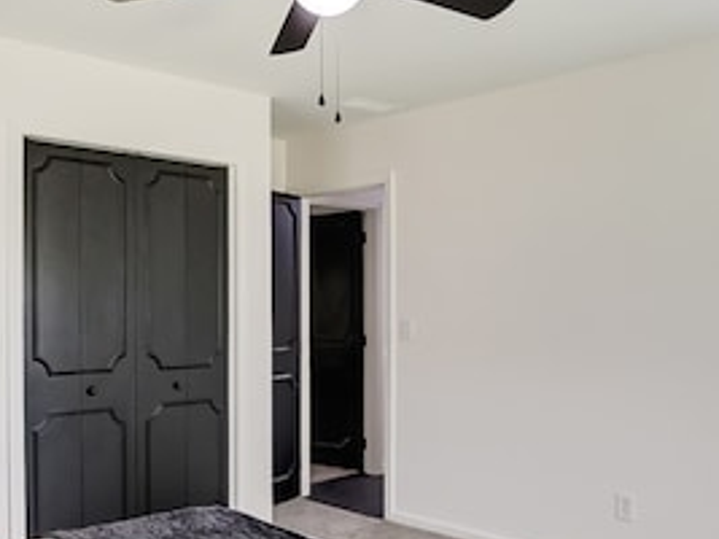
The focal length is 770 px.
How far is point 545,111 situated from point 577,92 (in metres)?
0.18

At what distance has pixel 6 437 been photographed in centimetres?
315

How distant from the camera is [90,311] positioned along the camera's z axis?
3557 mm

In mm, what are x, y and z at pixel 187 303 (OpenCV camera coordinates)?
(-921, 182, 3975)

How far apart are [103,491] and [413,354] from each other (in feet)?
6.58

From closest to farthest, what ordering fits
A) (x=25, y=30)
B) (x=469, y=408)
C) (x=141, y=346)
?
1. (x=25, y=30)
2. (x=141, y=346)
3. (x=469, y=408)

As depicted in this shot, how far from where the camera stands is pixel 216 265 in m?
4.13

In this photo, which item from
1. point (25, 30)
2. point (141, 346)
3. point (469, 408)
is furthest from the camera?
point (469, 408)

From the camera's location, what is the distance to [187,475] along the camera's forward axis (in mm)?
3924

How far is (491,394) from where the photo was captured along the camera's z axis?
4369 mm

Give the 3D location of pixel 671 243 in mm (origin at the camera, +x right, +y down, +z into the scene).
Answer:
(1384, -99, 3818)

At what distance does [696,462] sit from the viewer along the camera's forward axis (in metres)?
3.69

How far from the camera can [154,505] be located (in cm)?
377

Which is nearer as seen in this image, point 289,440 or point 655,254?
point 655,254

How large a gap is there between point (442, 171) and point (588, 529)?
2063mm

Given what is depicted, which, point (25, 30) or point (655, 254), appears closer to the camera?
point (25, 30)

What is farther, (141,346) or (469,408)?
(469,408)

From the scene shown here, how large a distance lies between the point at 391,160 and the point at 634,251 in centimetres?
154

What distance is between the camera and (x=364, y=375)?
240 inches

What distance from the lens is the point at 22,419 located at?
3.22 m

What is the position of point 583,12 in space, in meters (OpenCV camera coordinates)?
(0.85, -1.00, 3.32)

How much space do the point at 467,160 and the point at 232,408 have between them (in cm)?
190

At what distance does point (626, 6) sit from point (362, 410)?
3.66 metres
